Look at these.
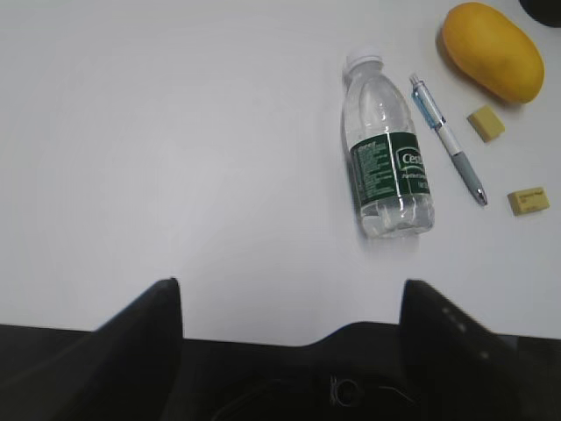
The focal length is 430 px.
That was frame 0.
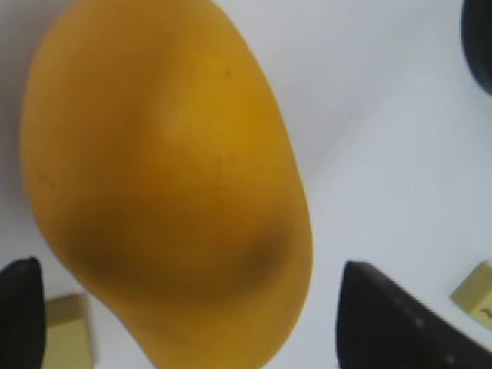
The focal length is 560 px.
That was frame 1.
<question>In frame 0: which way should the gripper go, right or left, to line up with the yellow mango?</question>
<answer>right</answer>
